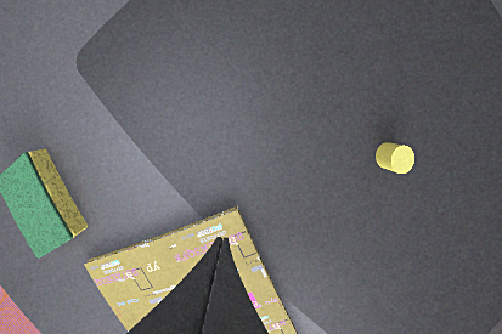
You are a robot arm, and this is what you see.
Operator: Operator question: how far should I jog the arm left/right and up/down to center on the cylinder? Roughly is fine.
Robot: 0.13 metres to the right, then 0.04 metres up
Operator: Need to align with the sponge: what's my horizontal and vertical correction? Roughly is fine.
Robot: 0.16 metres to the left, then 0.00 metres up
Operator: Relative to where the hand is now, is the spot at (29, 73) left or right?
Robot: Left
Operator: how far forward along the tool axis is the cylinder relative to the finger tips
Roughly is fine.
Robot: 0.05 metres
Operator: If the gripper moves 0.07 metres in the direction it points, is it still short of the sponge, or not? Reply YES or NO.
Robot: NO
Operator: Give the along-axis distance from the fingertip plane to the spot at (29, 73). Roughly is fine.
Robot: 0.08 metres
